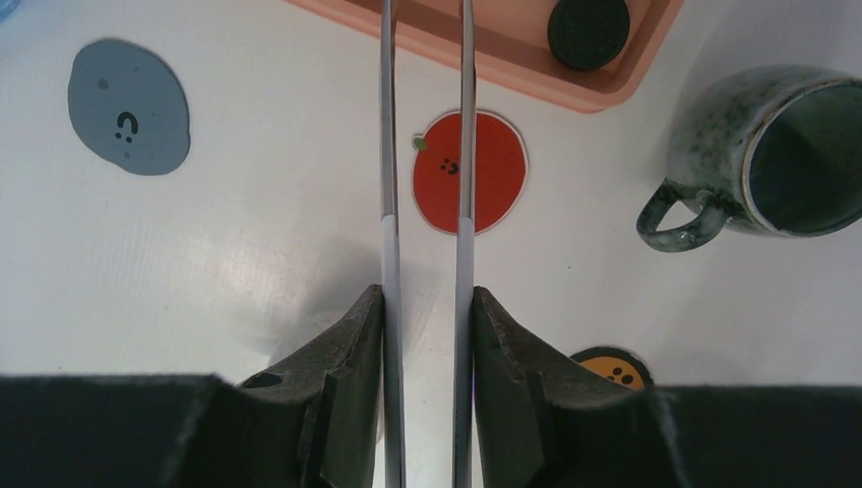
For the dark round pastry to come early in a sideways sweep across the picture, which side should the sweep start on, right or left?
Right.
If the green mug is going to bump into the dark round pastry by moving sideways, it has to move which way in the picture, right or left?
Left.
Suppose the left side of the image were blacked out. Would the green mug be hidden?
No.
